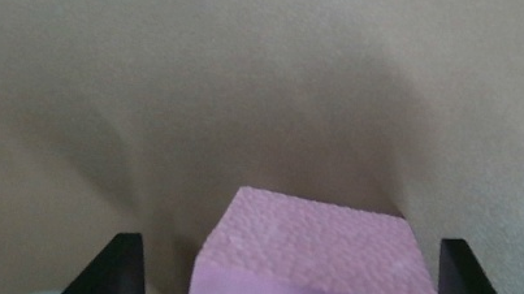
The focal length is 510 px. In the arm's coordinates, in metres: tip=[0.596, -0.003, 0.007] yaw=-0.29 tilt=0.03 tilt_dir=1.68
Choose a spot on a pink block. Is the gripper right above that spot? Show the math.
Pink block: pixel (314, 281)
Going straight down, the gripper lands at: (292, 263)
Gap right in the image ≈ 0.009 m
Gap up in the image ≈ 0.015 m (as if seen from straight overhead; perspective puts the point's pixel below the landing spot)
Image right, in the arm's axes = (cos(yaw), sin(yaw)) = (cos(-0.29), sin(-0.29)) = (0.958, -0.286)
Image up, in the arm's axes = (-sin(yaw), cos(yaw)) = (0.286, 0.958)
Move = gap right · image right + gap up · image up = 0.009 · (0.958, -0.286) + 0.015 · (0.286, 0.958) = (0.013, 0.012) m
New position = tip + move = (0.596, -0.003) + (0.013, 0.012) = (0.609, 0.009) m
Distance to move = √(0.013² + 0.012²) = 0.018 m
Lined up (within 0.02 m)? 0.018 < 0.02, so yes
